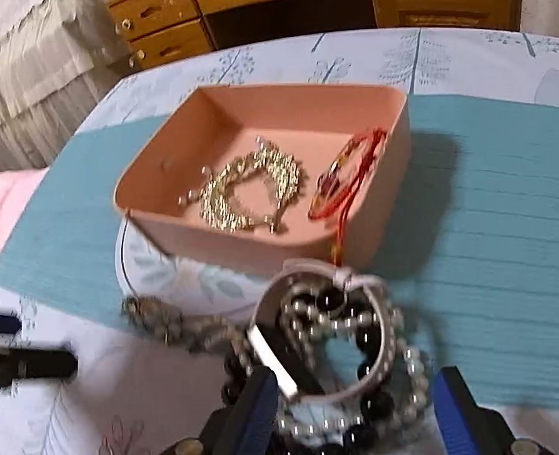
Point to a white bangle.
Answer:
[382, 345]

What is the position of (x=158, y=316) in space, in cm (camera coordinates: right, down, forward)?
(-7.7, 5.3, 22.6)

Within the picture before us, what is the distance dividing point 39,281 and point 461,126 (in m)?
0.38

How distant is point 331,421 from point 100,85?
1404 mm

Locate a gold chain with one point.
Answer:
[248, 195]

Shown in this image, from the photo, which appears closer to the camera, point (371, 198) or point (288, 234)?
point (371, 198)

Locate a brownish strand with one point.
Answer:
(167,323)

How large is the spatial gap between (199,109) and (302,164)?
4.20 inches

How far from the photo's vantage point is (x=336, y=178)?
240 mm

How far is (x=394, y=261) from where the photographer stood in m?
0.20

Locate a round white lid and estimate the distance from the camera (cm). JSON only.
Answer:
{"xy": [148, 276], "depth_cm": 25.7}

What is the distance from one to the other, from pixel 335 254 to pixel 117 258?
0.620 ft

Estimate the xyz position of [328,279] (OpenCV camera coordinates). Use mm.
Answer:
(24, 25, 182)

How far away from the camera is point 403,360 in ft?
0.54

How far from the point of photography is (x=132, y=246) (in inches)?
11.14

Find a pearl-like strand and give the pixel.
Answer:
(417, 377)

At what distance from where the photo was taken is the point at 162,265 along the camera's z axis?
0.848ft

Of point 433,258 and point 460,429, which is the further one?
point 433,258

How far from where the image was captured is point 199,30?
1044mm

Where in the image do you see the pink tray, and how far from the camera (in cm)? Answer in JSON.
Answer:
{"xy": [204, 107], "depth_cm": 30.9}

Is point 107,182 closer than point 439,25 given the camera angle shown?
Yes

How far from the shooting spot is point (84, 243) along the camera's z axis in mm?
313

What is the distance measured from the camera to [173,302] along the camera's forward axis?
235 millimetres
